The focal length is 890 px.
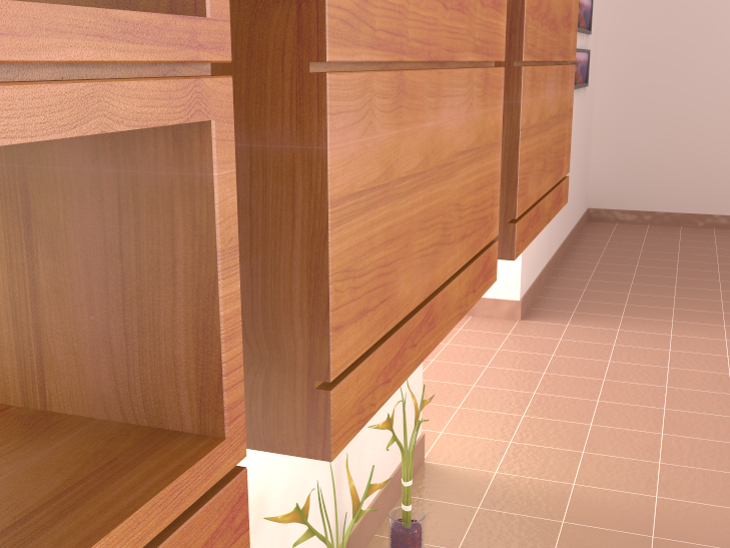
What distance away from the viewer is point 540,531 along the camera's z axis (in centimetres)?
239

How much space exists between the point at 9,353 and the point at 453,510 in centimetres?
189

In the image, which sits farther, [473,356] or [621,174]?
[621,174]

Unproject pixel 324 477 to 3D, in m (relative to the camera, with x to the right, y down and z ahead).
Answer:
(-0.09, 0.46, 2.01)

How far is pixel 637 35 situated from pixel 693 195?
1.28 metres

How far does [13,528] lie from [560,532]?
2.01 m

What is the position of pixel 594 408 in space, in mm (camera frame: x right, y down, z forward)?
(842, 493, 3247)

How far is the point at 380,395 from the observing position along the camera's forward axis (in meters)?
1.14

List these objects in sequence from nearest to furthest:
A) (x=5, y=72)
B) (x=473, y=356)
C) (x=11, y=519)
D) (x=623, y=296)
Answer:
(x=5, y=72)
(x=11, y=519)
(x=473, y=356)
(x=623, y=296)

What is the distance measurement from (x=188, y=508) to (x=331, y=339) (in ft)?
0.96

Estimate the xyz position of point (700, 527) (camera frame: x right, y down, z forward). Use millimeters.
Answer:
(918, 693, 2410)

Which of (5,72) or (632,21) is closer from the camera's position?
(5,72)

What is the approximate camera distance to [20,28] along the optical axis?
486 mm

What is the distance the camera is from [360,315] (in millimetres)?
1045

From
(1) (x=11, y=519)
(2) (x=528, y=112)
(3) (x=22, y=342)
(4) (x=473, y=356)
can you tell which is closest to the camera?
(1) (x=11, y=519)

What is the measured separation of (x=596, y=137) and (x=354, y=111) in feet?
20.7

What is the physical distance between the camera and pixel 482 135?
1.58 meters

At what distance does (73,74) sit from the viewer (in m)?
0.56

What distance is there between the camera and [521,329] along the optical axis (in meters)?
4.22

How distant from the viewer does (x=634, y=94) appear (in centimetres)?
678

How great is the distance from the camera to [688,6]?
6524 mm

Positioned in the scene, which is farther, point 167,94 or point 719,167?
point 719,167

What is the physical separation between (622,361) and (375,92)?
299 centimetres
